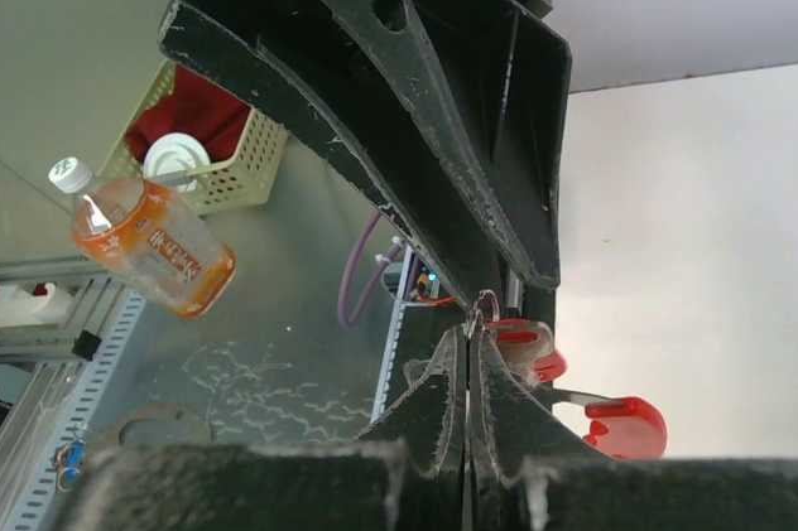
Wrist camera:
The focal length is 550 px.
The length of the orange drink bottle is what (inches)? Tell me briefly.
Best guess, 7.8 in.

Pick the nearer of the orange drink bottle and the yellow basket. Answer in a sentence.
Pretty sure it's the orange drink bottle.

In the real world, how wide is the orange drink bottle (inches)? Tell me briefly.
4.0 in or so.

